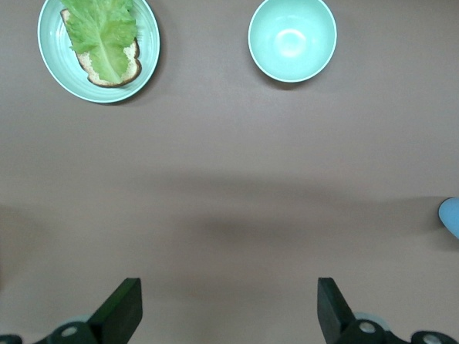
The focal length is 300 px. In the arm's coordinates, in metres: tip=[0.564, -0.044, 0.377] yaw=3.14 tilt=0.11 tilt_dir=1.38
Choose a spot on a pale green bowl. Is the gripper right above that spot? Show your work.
Pale green bowl: at (291, 29)
Going straight down, the gripper lands at: (247, 164)
Gap right in the picture ≈ 0.078 m
Gap up in the picture ≈ 0.225 m
Picture right, in the arm's axes = (cos(yaw), sin(yaw)) = (cos(3.14), sin(3.14)) = (-1.000, 0.002)
Picture up, in the arm's axes = (-sin(yaw), cos(yaw)) = (-0.002, -1.000)
Move = gap right × picture right + gap up × picture up = 0.078 × (-1.000, 0.002) + 0.225 × (-0.002, -1.000) = (-0.078, -0.225) m
Target = tip + move = (0.564, -0.044) + (-0.078, -0.225) = (0.486, -0.269) m
Length of the move = √((-0.078)² + (-0.225)²) = 0.238 m
Lined up (within 0.02 m)? 0.238 ≥ 0.02, so no
